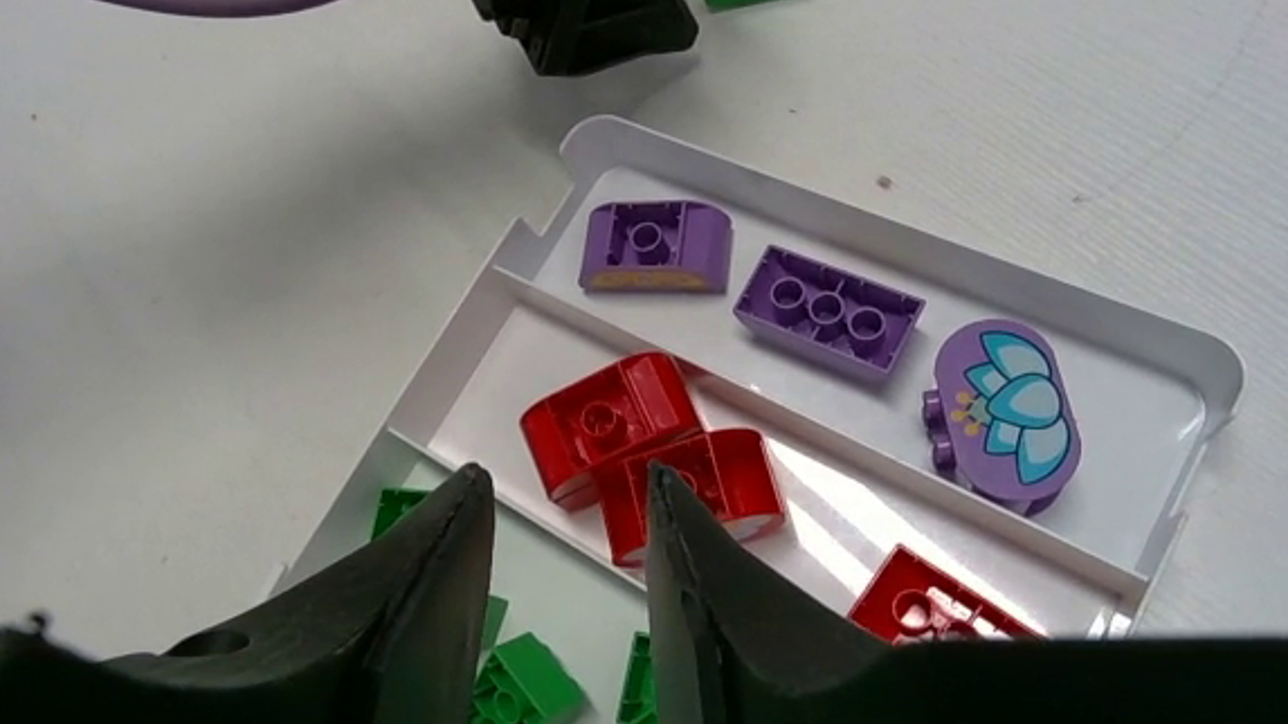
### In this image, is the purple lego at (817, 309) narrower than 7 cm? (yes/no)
yes

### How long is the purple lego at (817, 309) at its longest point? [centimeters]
6.2

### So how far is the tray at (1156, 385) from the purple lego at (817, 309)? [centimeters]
12.0

